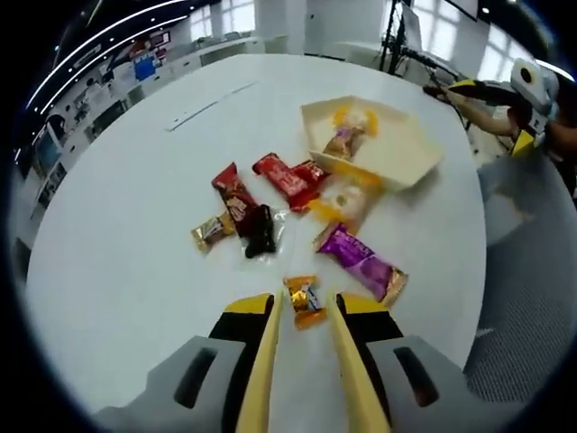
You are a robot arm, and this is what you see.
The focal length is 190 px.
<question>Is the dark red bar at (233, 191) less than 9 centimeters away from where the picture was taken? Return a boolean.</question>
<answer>False</answer>
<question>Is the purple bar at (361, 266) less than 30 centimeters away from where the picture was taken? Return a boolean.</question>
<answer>True</answer>
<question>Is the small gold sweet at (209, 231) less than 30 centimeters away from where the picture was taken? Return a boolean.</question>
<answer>True</answer>
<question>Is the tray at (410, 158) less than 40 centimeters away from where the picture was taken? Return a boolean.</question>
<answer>True</answer>
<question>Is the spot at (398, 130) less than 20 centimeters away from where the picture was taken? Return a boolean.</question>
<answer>False</answer>
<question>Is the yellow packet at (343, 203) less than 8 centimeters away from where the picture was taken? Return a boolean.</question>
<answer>False</answer>
